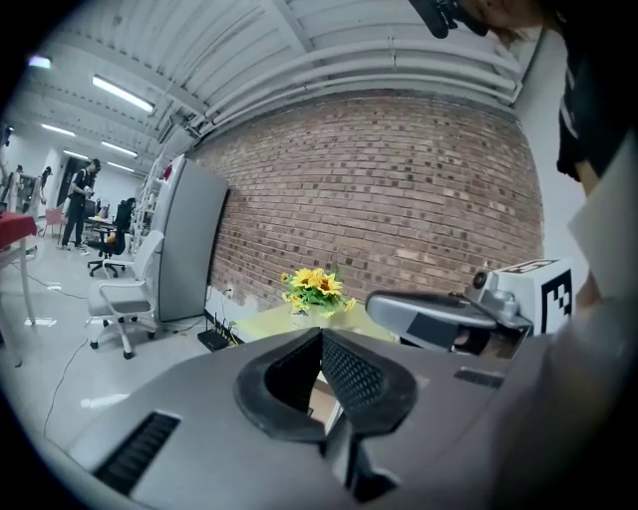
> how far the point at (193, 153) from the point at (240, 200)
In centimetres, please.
251.7 cm
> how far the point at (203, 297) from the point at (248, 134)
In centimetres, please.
195.7 cm
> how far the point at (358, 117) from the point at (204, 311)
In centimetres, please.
236.8 cm
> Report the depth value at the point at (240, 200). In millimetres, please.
1336 mm
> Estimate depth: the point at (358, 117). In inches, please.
36.5 in
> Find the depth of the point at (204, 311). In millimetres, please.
1369 mm
